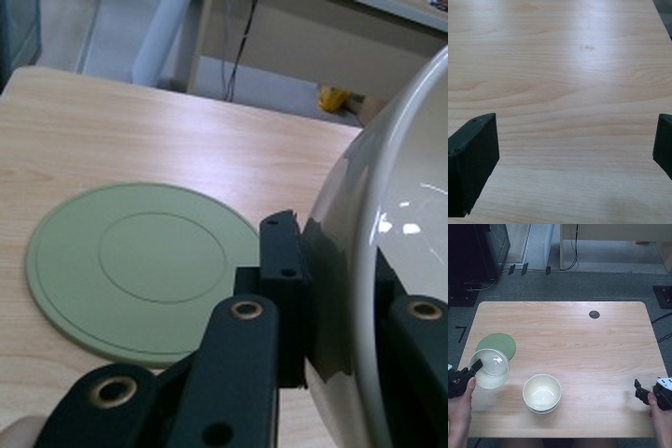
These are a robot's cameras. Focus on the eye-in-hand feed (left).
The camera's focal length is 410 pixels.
Question: Along the viewing direction, how far away is the green plate at (139, 267)? In centimeters, please. Round it.
Answer: ~26 centimeters

Question: What distance separates the green plate at (139, 267) from point (437, 127)? In centimeters, please. Round it.
Answer: ~19 centimeters

Question: In the actual world, point (400, 116) is how far from point (376, 336)? In centimeters, please. Round it.
Answer: ~4 centimeters

